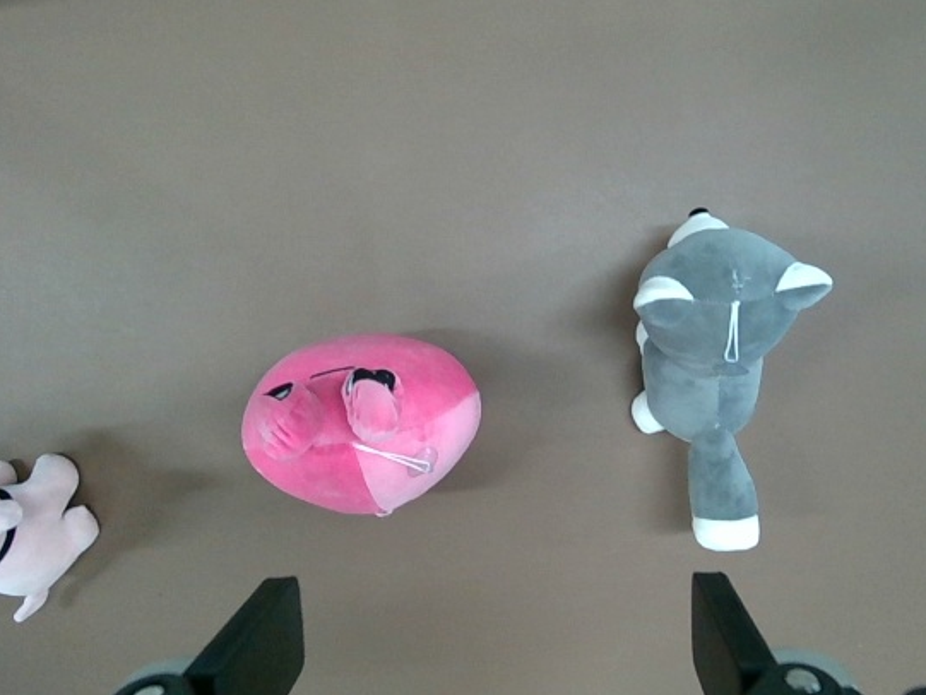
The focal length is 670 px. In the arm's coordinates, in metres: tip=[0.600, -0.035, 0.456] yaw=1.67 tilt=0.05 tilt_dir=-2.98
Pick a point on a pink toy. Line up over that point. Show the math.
Pink toy: pixel (356, 423)
Going straight down, the gripper lands at: (527, 376)
Gap right in the picture: about -0.109 m
Gap up in the picture: about -0.008 m
Picture right, in the arm's axes = (cos(yaw), sin(yaw)) = (cos(1.67), sin(1.67)) = (-0.099, 0.995)
Picture up, in the arm's axes = (-sin(yaw), cos(yaw)) = (-0.995, -0.099)
Move = gap right * picture right + gap up * picture up = -0.109 * (-0.099, 0.995) + (-0.008) * (-0.995, -0.099) = (0.019, -0.108) m
New position = tip + move = (0.600, -0.035) + (0.019, -0.108) = (0.619, -0.143) m
Distance to move = sqrt(0.019^2 + (-0.108)^2) = 0.110 m
Already lined up (within 0.02 m)? 0.110 >= 0.02, so no
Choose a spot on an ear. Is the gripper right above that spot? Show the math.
Ear: pixel (805, 283)
Going straight down, the gripper lands at: (527, 376)
Gap right in the picture: about 0.197 m
Gap up in the picture: about 0.082 m
Picture right, in the arm's axes = (cos(yaw), sin(yaw)) = (cos(1.67), sin(1.67)) = (-0.099, 0.995)
Picture up, in the arm's axes = (-sin(yaw), cos(yaw)) = (-0.995, -0.099)
Move = gap right * picture right + gap up * picture up = 0.197 * (-0.099, 0.995) + 0.082 * (-0.995, -0.099) = (-0.101, 0.188) m
New position = tip + move = (0.600, -0.035) + (-0.101, 0.188) = (0.499, 0.153) m
Distance to move = sqrt((-0.101)^2 + 0.188^2) = 0.213 m
Lined up (within 0.02 m)? 0.213 >= 0.02, so no
